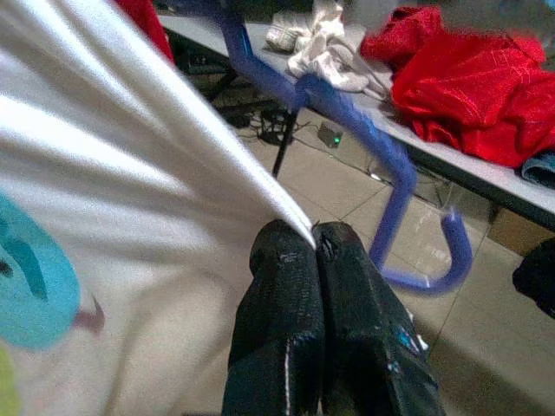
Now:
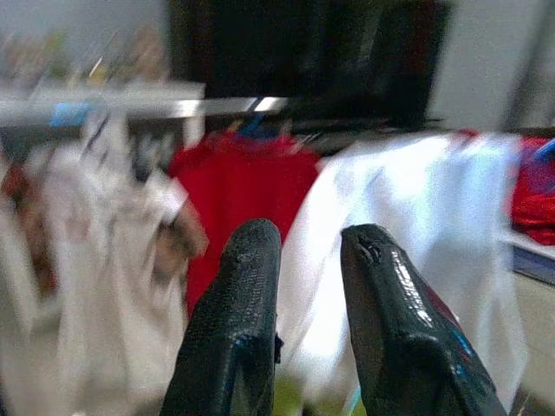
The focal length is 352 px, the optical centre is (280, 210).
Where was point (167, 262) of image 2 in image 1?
out of view
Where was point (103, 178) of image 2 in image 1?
out of view
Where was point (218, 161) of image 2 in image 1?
out of view
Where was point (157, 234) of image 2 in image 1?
out of view
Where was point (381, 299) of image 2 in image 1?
on the gripper
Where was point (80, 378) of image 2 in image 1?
out of view
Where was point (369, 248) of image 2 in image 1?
on the gripper
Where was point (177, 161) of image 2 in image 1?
out of view
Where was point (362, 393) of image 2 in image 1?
on the gripper
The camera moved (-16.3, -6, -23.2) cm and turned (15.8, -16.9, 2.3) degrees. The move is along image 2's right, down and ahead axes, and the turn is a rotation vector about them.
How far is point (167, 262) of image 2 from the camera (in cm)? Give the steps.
In image 1: out of view, so can't triangulate
Depth by eye ≈ 69.5 cm
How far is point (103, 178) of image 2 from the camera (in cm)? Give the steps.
In image 1: out of view, so can't triangulate
Depth by eye ≈ 67.3 cm
